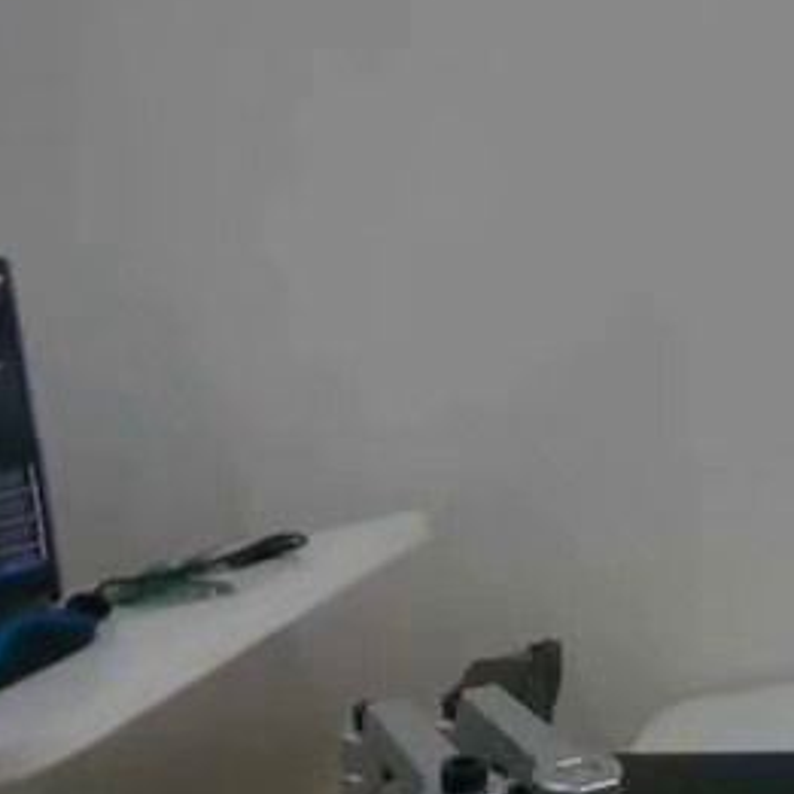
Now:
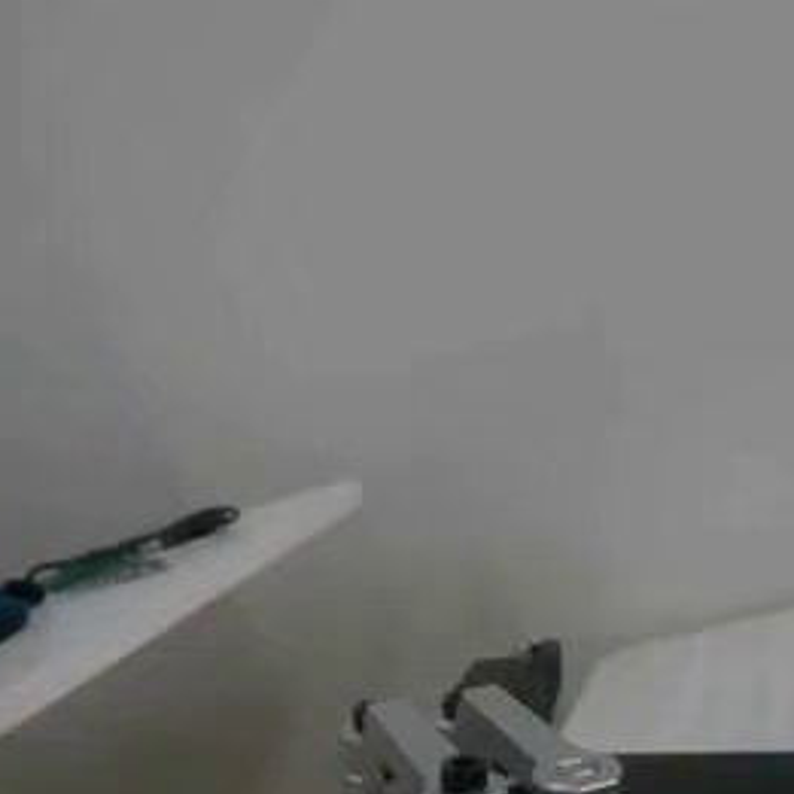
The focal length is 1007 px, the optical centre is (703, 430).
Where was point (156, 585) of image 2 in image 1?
[222, 609]
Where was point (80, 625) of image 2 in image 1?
[146, 646]
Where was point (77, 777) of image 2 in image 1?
[120, 789]
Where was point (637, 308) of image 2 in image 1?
[715, 356]
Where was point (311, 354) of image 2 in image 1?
[385, 382]
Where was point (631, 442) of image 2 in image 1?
[699, 491]
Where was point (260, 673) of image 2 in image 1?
[308, 699]
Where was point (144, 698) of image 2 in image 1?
[192, 714]
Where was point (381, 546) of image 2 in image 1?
[440, 578]
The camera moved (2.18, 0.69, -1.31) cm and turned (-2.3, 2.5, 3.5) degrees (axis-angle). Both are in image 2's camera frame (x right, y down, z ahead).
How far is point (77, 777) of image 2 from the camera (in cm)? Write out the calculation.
Match in image 1: (120, 789)
Lens distortion: small
With the camera's turn undone = (120, 789) rotated by (2.3, -2.5, -3.5) degrees = (91, 789)
Parallax in x = 91 - 77 = 14 px
Pixels from centre = 91 - 703 = -612 px
Depth = (focal length * move right - pixels from centre * move ahead) / parallax = (1007 * 2.18 - (-612) * (-1.31)) / 14 = (2195.26 - 801.72) / 14 = 1393.54 / 14 = 99.5 cm
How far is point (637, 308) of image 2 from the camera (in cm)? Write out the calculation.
Match in image 1: (715, 356)
Lens distortion: small
With the camera's turn undone = (715, 356) rotated by (2.3, -2.5, -3.5) degrees = (665, 316)
Parallax in x = 665 - 637 = 28 px
Pixels from centre = 665 - 703 = -38 px
Depth = (focal length * move right - pixels from centre * move ahead) / parallax = (1007 * 2.18 - (-38) * (-1.31)) / 28 = (2195.26 - 49.78) / 28 = 2145.48 / 28 = 76.6 cm
